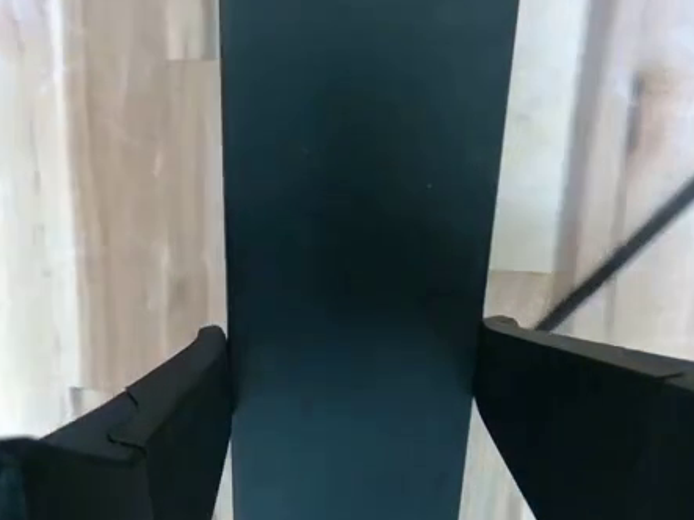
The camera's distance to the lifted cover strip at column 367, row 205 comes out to 0.092 m.
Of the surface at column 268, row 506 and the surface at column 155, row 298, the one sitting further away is the surface at column 155, row 298.
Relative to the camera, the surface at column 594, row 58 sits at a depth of 0.161 m.
